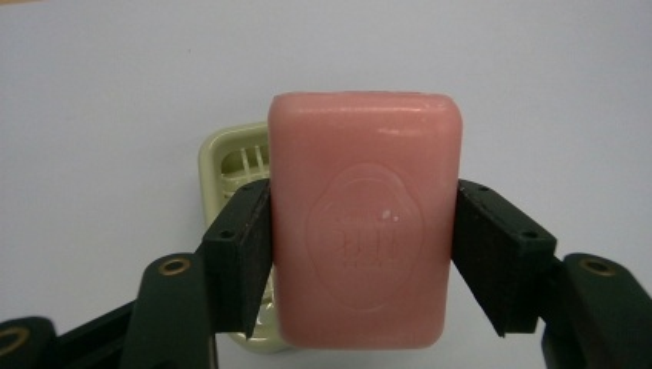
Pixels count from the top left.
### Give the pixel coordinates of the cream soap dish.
(232,159)

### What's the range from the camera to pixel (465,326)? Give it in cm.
About 18.6cm

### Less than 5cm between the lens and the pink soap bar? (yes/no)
No

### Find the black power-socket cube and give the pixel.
The camera can't see the black power-socket cube from here.

